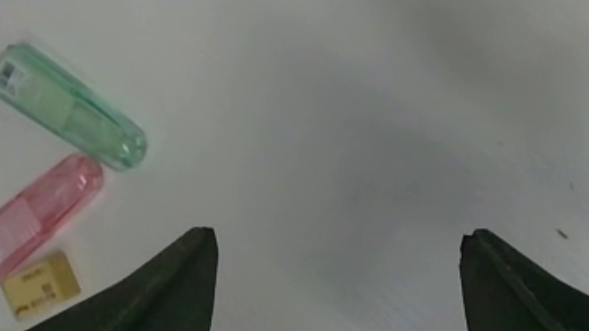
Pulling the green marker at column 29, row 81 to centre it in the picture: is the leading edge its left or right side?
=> Right
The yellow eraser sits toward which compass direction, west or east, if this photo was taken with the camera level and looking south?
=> East
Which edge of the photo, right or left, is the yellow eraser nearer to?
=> Left
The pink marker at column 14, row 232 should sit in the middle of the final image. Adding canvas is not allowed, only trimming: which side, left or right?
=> Right
